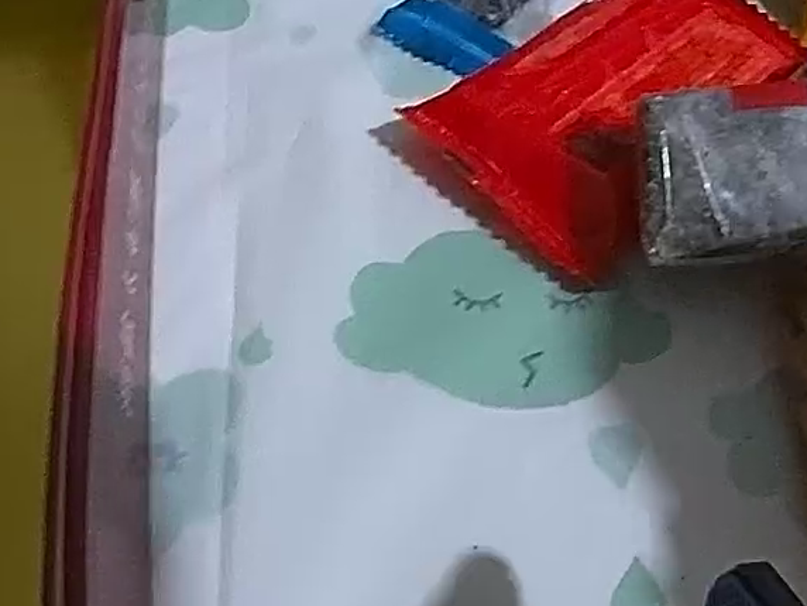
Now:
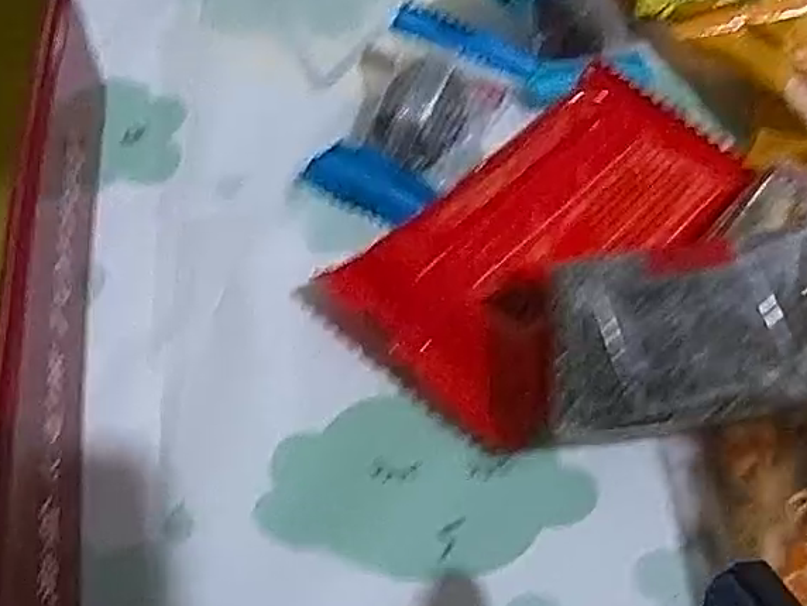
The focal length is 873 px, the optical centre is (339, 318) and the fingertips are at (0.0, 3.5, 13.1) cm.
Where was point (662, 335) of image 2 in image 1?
[746, 167]
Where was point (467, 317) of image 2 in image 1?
[546, 156]
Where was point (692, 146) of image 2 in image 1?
[752, 22]
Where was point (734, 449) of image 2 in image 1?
[806, 293]
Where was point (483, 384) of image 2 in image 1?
[564, 219]
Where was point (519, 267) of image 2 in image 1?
[597, 112]
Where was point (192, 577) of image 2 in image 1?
[270, 399]
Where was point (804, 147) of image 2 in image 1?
out of view
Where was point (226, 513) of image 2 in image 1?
[305, 337]
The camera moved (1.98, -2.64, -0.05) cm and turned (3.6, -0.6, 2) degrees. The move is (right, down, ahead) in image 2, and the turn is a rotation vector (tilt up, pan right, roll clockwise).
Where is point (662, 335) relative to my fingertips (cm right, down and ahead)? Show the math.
In image 1: (746, 167)
Lens distortion: too large to triangulate
Depth by eye ≈ 16.1 cm
Right of the camera ≈ 6.3 cm
Down from the camera ≈ 0.3 cm
Offset = (right, down, depth) - fingertips = (6.3, 0.3, 16.1) - (0.0, 3.5, 13.1) = (6.3, -3.2, 3.0) cm
Would closing now pinch that exact spot? no
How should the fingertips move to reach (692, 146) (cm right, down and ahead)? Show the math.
In image 1: (752, 22)
Lens distortion: too large to triangulate
Depth by eye ≈ 21.8 cm
Right of the camera ≈ 9.5 cm
Down from the camera ≈ -4.6 cm
Offset = (right, down, depth) - fingertips = (9.5, -4.6, 21.8) - (0.0, 3.5, 13.1) = (9.5, -8.1, 8.7) cm
Would closing now pinch that exact spot? no
